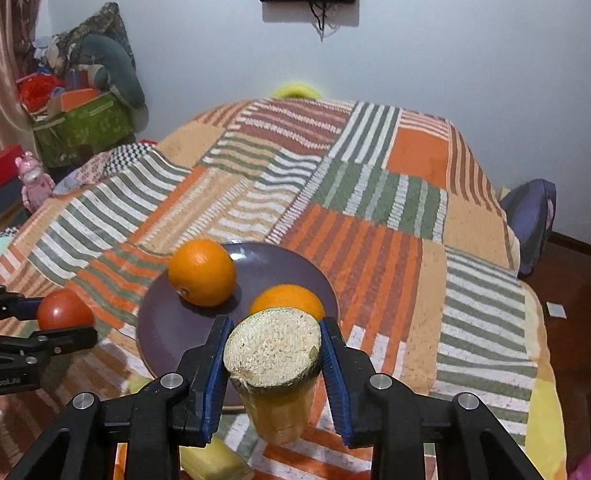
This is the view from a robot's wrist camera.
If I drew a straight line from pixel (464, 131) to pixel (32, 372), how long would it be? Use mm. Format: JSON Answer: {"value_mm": 1529}
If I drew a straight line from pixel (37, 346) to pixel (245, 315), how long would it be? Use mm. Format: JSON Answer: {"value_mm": 193}
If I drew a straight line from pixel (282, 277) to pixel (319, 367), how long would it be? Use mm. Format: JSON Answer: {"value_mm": 216}
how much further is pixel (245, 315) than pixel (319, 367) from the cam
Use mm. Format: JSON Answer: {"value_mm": 186}
